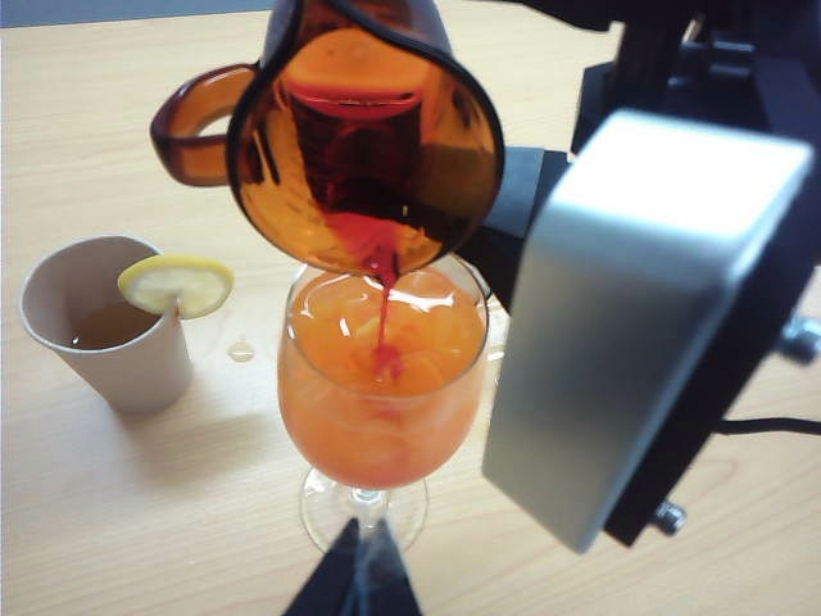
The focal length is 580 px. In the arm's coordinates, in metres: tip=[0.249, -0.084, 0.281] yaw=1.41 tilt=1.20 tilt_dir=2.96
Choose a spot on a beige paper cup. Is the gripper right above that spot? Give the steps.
Beige paper cup: pixel (113, 321)
Spot straight below the gripper: below the image
Error right in the image ≈ -0.168 m
Error up in the image ≈ 0.185 m
Image right, in the arm's axes = (cos(yaw), sin(yaw)) = (cos(1.41), sin(1.41)) = (0.160, 0.987)
Image up, in the arm's axes = (-sin(yaw), cos(yaw)) = (-0.987, 0.160)
Move = error right * image right + error up * image up = -0.168 * (0.160, 0.987) + 0.185 * (-0.987, 0.160) = (-0.209, -0.136) m
Target = tip + move = (0.249, -0.084) + (-0.209, -0.136) = (0.040, -0.220) m
Distance to move = sqrt((-0.209)^2 + (-0.136)^2) = 0.249 m
Lined up (within 0.02 m)? 0.249 >= 0.02, so no
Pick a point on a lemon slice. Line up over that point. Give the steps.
Lemon slice: pixel (176, 284)
Spot straight below the gripper: below the image
Error right in the image ≈ -0.109 m
Error up in the image ≈ 0.164 m
Image right, in the arm's axes = (cos(yaw), sin(yaw)) = (cos(1.41), sin(1.41)) = (0.160, 0.987)
Image up, in the arm's axes = (-sin(yaw), cos(yaw)) = (-0.987, 0.160)
Move = error right * image right + error up * image up = -0.109 * (0.160, 0.987) + 0.164 * (-0.987, 0.160) = (-0.179, -0.081) m
Target = tip + move = (0.249, -0.084) + (-0.179, -0.081) = (0.070, -0.165) m
Distance to move = sqrt((-0.179)^2 + (-0.081)^2) = 0.196 m
Lined up already (within 0.02 m)? 0.196 >= 0.02, so no
